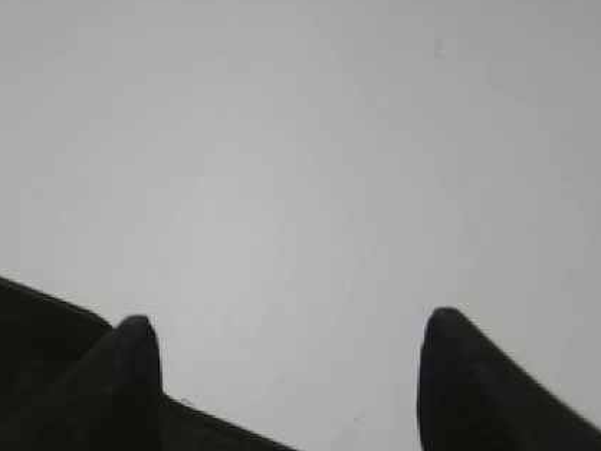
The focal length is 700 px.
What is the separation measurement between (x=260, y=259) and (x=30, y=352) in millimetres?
770

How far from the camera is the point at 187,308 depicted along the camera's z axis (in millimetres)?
334

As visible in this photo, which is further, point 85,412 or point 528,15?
point 528,15

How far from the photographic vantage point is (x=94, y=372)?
3.78 inches

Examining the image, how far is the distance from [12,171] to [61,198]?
1.30 inches

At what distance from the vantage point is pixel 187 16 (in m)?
0.415

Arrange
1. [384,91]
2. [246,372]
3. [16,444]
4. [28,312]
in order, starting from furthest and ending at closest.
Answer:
[28,312] → [384,91] → [246,372] → [16,444]

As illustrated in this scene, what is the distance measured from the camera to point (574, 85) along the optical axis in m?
0.384

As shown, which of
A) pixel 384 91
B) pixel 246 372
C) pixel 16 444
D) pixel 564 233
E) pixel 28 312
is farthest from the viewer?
pixel 28 312

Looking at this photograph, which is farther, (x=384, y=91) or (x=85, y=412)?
(x=384, y=91)

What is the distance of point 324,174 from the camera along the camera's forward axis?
364mm

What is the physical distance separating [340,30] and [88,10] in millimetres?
150

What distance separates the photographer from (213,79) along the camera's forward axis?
39.4cm

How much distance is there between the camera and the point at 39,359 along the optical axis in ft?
3.280

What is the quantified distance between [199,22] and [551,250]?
0.768ft

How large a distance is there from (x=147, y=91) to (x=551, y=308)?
239 mm

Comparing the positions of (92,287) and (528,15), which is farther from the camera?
(528,15)

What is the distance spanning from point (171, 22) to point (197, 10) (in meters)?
0.017

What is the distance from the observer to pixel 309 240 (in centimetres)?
34.8

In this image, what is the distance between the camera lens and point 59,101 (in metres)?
0.390

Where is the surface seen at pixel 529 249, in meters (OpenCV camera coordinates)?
(0.111, 0.011, 0.342)

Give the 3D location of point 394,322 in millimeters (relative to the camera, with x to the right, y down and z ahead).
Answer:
(44, 45, 328)

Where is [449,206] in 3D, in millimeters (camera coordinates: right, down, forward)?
(75, -10, 354)
